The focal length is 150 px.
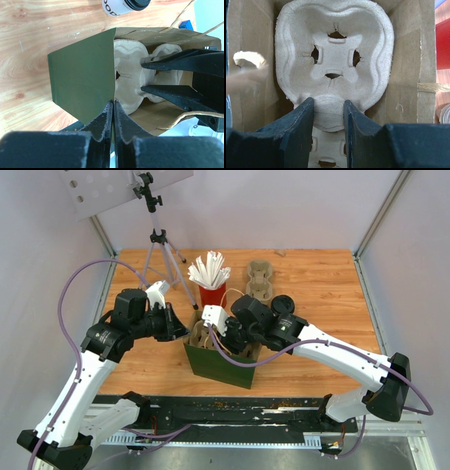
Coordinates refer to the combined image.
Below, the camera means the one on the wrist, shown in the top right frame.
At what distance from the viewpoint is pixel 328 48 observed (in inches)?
6.54

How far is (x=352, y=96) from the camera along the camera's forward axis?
147 millimetres

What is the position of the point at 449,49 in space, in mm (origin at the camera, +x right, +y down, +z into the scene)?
(203, -63, 275)

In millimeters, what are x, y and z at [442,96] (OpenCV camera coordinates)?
(270, 32, 390)

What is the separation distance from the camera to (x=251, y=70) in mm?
110

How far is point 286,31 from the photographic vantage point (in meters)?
0.13

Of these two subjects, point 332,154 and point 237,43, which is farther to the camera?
point 332,154

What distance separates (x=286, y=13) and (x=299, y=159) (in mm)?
114

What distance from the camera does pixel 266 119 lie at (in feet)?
0.43

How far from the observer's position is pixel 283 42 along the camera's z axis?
0.434 feet

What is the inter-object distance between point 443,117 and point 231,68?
1.291ft

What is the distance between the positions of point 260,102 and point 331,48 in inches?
3.55

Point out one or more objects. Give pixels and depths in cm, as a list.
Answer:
- beige pulp cup tray [335,63]: 17.0 cm

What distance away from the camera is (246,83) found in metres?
0.11

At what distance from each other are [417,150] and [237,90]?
109 mm

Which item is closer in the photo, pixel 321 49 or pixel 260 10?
pixel 260 10

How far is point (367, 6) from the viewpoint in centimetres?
12.3

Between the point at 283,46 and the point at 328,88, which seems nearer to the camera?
the point at 283,46
